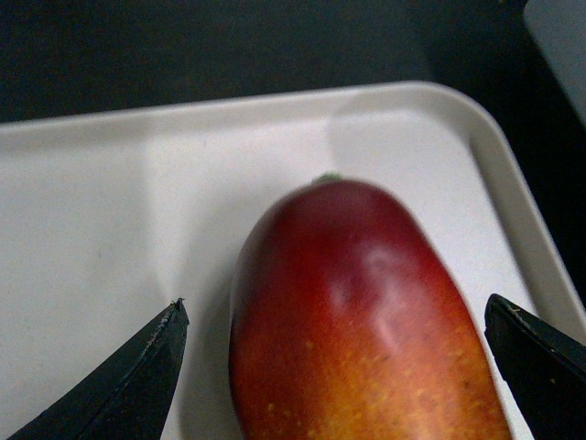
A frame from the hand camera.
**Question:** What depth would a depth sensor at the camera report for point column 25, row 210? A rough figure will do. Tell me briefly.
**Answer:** 142 millimeters or so.

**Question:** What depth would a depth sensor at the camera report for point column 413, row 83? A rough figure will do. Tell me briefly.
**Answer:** 163 millimeters or so.

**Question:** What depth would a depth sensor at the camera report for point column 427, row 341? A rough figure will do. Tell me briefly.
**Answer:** 76 millimeters or so.

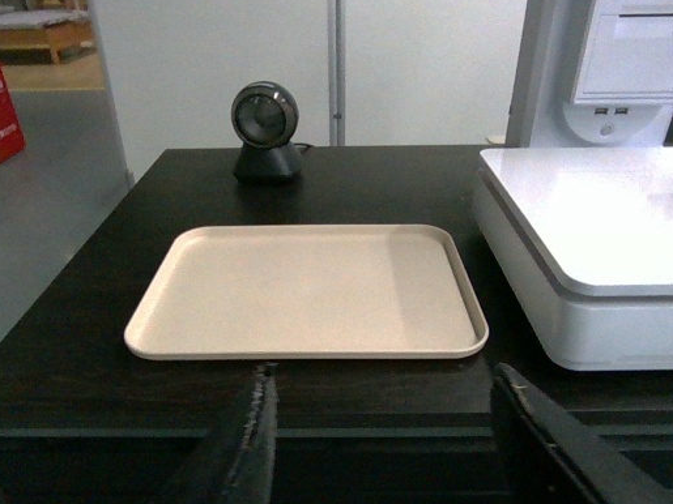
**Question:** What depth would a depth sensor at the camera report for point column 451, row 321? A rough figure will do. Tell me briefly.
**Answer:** 458 millimeters or so.

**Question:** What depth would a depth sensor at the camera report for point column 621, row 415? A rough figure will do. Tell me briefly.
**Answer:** 369 millimeters or so.

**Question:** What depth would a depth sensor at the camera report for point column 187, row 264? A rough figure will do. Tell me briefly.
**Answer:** 556 millimeters or so.

